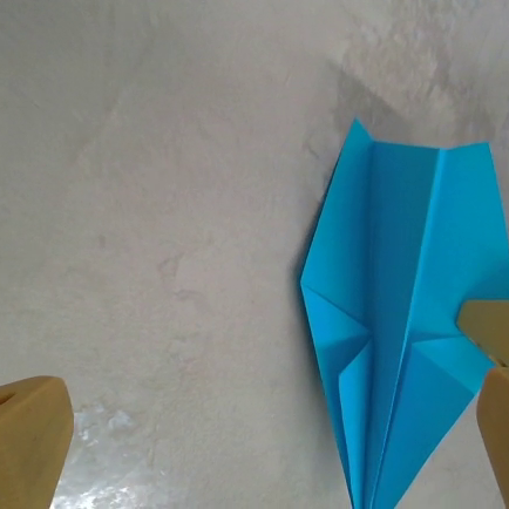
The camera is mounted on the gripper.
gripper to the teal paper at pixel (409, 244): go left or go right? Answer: right
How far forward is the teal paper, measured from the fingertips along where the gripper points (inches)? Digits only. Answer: 4.8
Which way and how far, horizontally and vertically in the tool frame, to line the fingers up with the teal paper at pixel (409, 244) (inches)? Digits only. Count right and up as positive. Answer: (2.6, -1.3)
